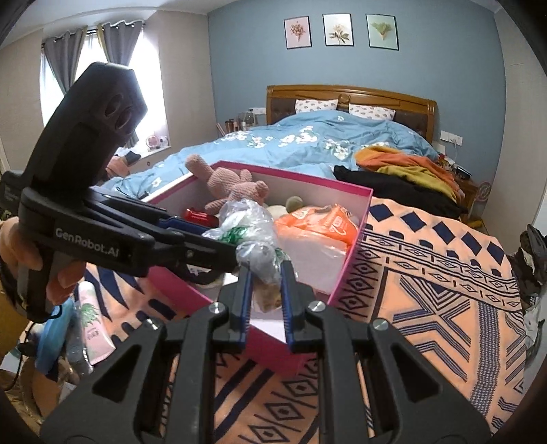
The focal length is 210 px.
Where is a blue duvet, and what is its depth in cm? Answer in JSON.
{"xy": [306, 142], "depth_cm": 117.5}
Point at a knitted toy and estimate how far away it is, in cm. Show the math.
Location: (226, 185)
Edge pixels: (215, 213), (229, 169)
Apparent size = √((229 - 215)² + (213 - 169)²) = 46 px
Actual size ≈ 7.6 cm
Depth = focal length × actual size / apparent size = 210 × 7.6 / 46 = 34.7 cm
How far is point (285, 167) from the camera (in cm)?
91.5
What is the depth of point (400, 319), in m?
0.20
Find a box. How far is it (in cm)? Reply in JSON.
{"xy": [266, 347], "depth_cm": 13.2}
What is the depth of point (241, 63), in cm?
211.6
